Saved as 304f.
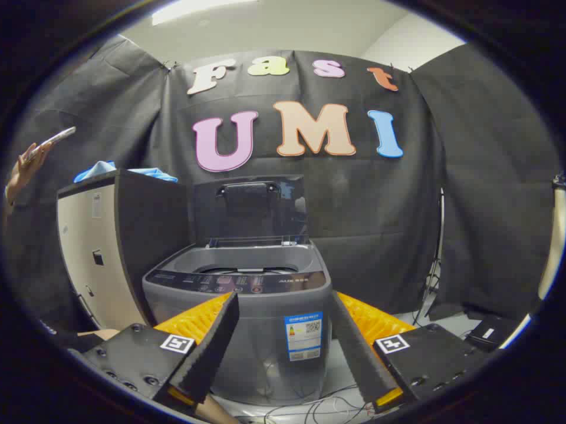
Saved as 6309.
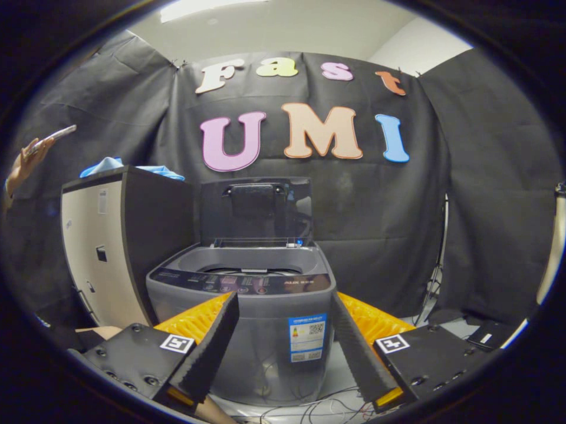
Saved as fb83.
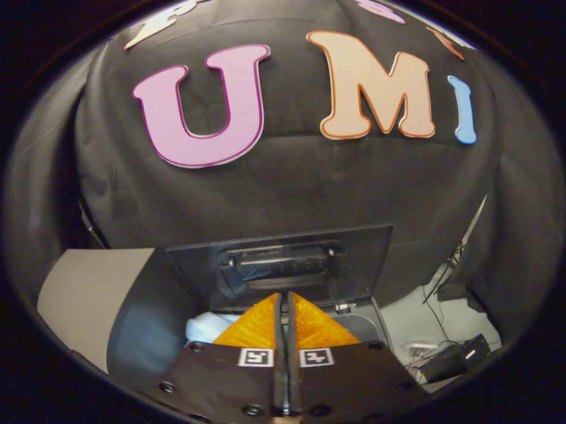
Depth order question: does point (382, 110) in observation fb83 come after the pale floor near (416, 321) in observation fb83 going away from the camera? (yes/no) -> No.
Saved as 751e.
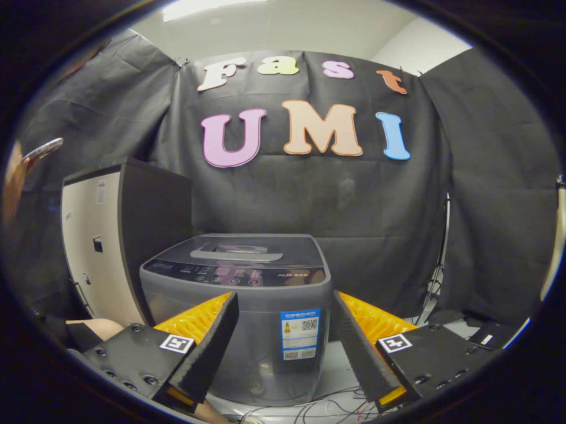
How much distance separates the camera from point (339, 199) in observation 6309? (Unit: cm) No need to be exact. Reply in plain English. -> Somewhere near 72 cm.
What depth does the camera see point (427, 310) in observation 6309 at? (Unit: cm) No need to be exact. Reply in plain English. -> Somewhere near 86 cm.
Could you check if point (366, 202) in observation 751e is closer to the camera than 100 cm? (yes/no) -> Yes.
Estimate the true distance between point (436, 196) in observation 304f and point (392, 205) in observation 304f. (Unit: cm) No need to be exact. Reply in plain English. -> approx 32 cm
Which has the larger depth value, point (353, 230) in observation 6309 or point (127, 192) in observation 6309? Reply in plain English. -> That would be point (353, 230) in observation 6309.
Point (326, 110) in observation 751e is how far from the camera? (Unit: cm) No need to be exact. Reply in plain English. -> Its depth is about 72 cm.
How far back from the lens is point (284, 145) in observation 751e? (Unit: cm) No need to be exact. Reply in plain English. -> Close to 73 cm.
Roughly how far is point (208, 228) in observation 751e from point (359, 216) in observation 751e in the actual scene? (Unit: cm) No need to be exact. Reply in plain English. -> Best guess: 62 cm.
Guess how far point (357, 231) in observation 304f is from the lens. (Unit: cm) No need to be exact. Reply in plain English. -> Maybe 74 cm.
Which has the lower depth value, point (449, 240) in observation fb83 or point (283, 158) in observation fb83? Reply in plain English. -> Point (283, 158) in observation fb83 is the nearer one.
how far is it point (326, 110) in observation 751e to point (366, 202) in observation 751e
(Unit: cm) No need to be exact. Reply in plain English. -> I get 49 cm.
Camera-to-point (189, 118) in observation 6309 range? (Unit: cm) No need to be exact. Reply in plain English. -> Roughly 73 cm.
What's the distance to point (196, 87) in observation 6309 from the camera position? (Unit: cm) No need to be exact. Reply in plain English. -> Looks like 72 cm.
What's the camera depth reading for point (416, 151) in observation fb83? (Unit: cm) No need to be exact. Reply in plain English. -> I'd estimate 37 cm.
